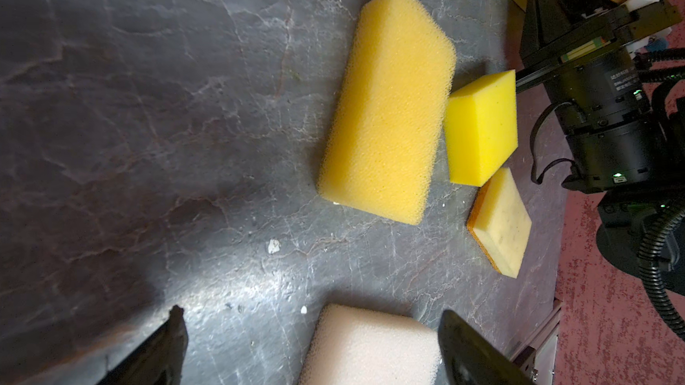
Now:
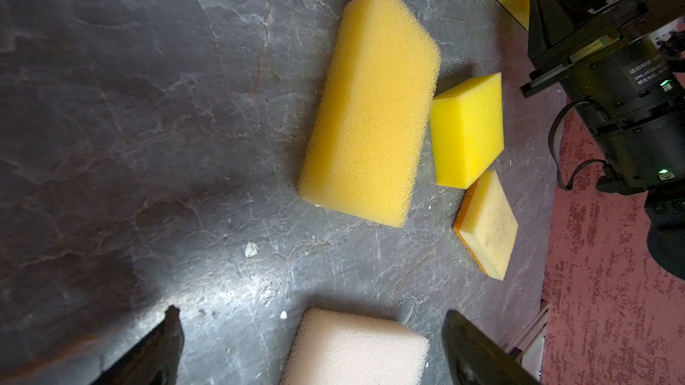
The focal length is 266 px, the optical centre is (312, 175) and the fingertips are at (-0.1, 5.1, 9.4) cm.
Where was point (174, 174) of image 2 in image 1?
[203, 174]
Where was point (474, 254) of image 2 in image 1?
[487, 252]
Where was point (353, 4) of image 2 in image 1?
[371, 6]
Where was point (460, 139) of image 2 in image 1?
[475, 136]
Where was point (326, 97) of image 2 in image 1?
[344, 97]
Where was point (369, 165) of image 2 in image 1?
[388, 164]
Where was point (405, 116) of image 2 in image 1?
[421, 115]
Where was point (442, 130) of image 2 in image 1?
[456, 127]
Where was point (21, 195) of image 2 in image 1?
[67, 194]
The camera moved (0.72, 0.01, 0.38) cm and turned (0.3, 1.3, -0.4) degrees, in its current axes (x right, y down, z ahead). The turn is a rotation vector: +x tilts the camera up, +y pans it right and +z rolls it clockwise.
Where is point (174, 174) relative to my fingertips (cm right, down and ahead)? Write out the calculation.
Same point in image 1: (203, 174)
Lens distortion: small
Without the rotation = (203, 174) rotated by (-0.3, -1.3, 0.4) degrees = (196, 175)
Parallax in x = 196 - 174 = 22 px
Pixels from centre = 196 - 312 = -116 px
Depth = (focal length × move right - pixels from centre × move ahead) / parallax = (266 × 0.72 - (-116) × 0.38) / 22 = (191.52 - (-44.08)) / 22 = 235.6 / 22 = 10.7 cm
Right of the camera = (x - centre x) × depth / focal length = (174 - 312) × 10.7 / 266 = -5.6 cm
Down from the camera = (y - centre y) × depth / focal length = (174 - 175) × 10.7 / 266 = 0.0 cm
From the fingertips = (right, down, depth) - fingertips = (-5.6, 0.0, 10.7) - (-0.1, 5.1, 9.4) = (-5.5, -5.1, 1.3) cm
Between the fingers? no
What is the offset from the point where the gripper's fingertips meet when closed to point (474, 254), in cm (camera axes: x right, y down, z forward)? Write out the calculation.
Same point in image 1: (487, 252)
Lens distortion: small
Without the rotation = (487, 252) rotated by (-0.3, -1.3, 0.4) degrees = (478, 254)
Parallax in x = 478 - 474 = 4 px, too small to triangulate
Depth ≈ 28.9 cm
Right of the camera ≈ 17.6 cm
Down from the camera ≈ 8.1 cm
From the fingertips = (right, down, depth) - fingertips = (17.6, 8.1, 28.9) - (-0.1, 5.1, 9.4) = (17.7, 3.0, 19.5) cm
Between the fingers? no
